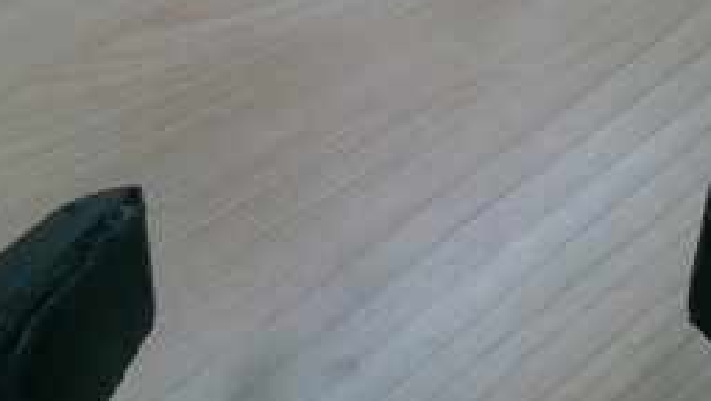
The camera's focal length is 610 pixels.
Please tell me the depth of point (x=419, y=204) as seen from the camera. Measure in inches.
around 6.5 in
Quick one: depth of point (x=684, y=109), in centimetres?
around 17.5 cm
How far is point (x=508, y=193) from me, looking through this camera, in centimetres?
around 16.5 cm
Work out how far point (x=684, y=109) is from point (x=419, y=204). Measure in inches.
around 3.3 in
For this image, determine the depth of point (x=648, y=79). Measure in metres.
around 0.180 m
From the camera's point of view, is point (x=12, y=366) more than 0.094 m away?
nope
